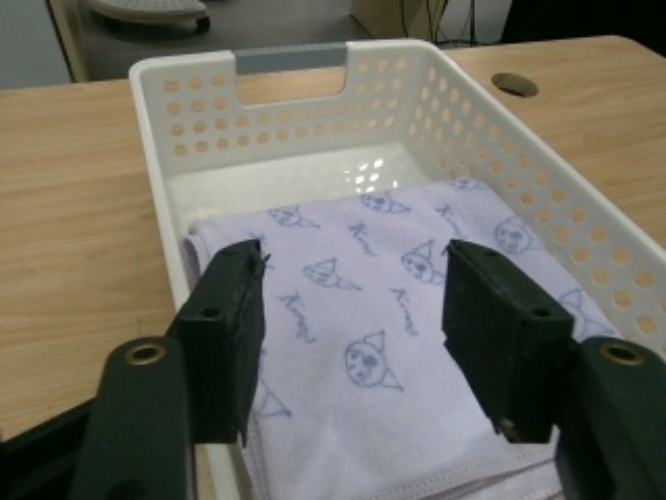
Which object, the surface at <136, 246> or the surface at <223, 238>, has more distance to the camera? Reply in plain English.
=> The surface at <136, 246>, by depth.
Compute the depth of the surface at <558, 21> in camera coordinates. Roughly is fine. Reply in plain English.
=> About 140 cm.
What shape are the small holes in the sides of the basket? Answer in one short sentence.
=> The small holes are round.
Is the towel located at <377, 344> nearer to the camera than the surface at <55, 105>, or the other way round? Reply in plain English.
=> The closer one is the towel located at <377, 344>.
Of the surface at <71, 296> and the surface at <38, 446>, which is a longer way from the camera? Reply in plain English.
=> The surface at <71, 296>, I'd say.
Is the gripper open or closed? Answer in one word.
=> Open
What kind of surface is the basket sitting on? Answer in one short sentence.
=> The basket is sitting on a light wooden tabletop.
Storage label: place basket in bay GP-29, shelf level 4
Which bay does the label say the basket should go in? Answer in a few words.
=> Bay GP-29
